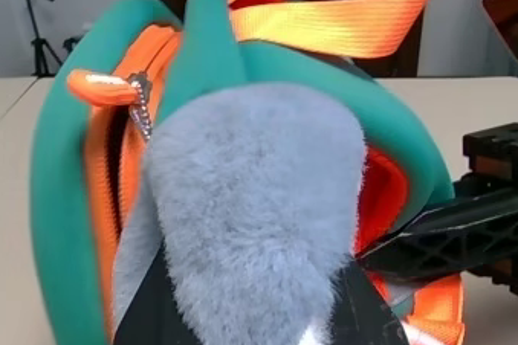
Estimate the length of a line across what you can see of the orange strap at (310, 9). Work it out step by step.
Real size ~ 6.7 cm
Edge pixels: (233, 9), (420, 9)
Size in the image = 420 - 233 = 187 px
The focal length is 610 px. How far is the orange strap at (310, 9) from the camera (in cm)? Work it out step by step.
Distance from the camera = focal length * real size / size in the image = 610 * 6.7 / 187 = 21.9 cm
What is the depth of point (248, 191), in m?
0.10
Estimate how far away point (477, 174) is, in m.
0.26
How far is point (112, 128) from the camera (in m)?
0.20
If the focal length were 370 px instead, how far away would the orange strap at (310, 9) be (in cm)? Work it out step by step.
Distance from the camera = focal length * real size / size in the image = 370 * 6.7 / 187 = 13.3 cm
